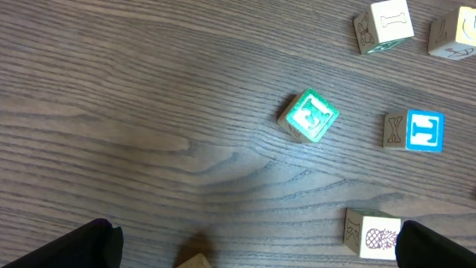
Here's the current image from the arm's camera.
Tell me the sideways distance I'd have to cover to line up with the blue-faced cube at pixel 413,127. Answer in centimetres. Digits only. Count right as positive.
12.4
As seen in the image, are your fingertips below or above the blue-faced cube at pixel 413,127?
below
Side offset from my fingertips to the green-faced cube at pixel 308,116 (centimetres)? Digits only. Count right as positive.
4.4
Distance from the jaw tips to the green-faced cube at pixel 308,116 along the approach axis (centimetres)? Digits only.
11.8
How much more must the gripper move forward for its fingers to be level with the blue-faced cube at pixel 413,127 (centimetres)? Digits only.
12.1
